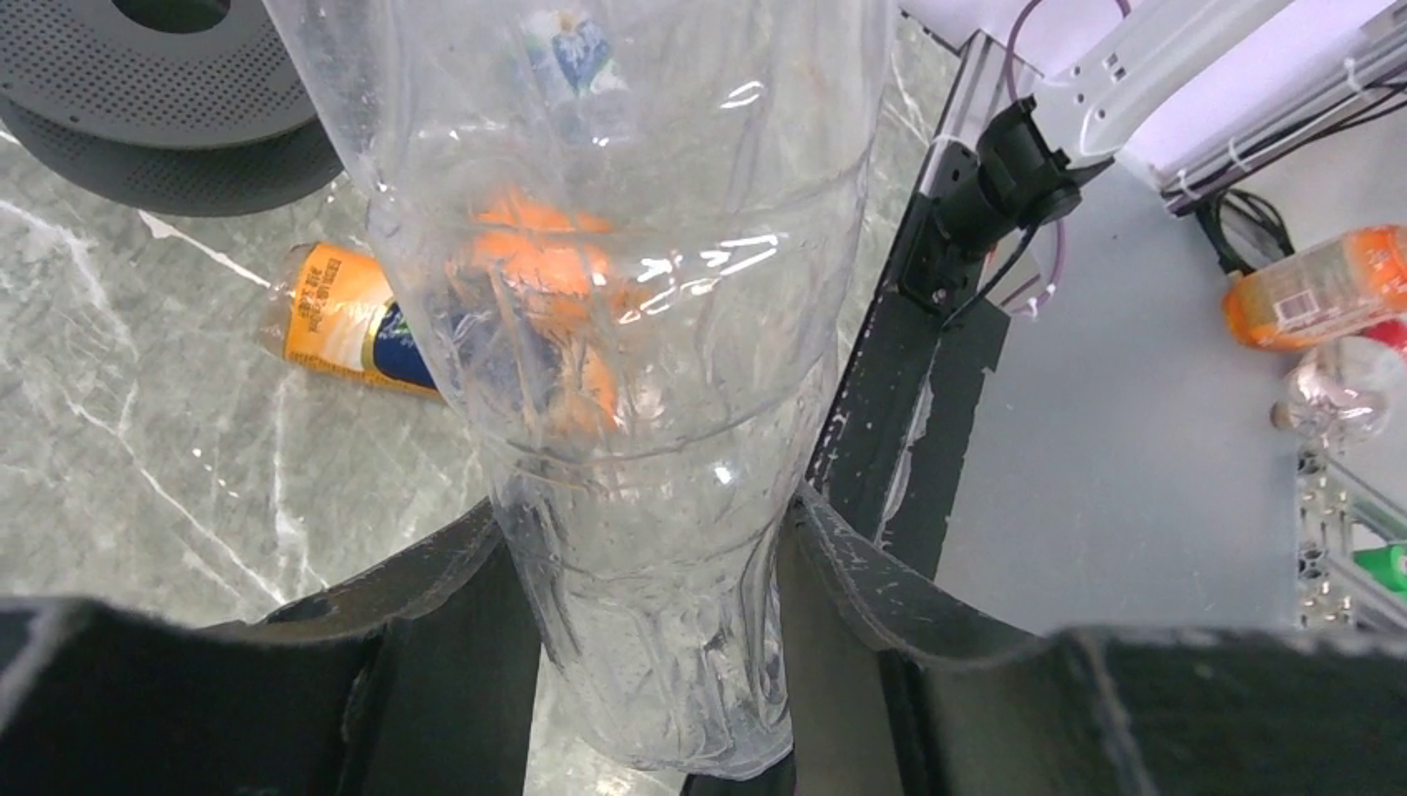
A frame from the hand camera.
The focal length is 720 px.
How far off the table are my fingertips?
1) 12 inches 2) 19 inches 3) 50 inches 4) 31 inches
1) 12 inches
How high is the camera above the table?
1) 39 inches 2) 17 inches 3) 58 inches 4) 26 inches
2) 17 inches
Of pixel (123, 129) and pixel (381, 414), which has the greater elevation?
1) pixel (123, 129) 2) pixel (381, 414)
1) pixel (123, 129)
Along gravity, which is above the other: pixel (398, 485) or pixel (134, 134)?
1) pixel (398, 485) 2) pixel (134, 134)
2) pixel (134, 134)
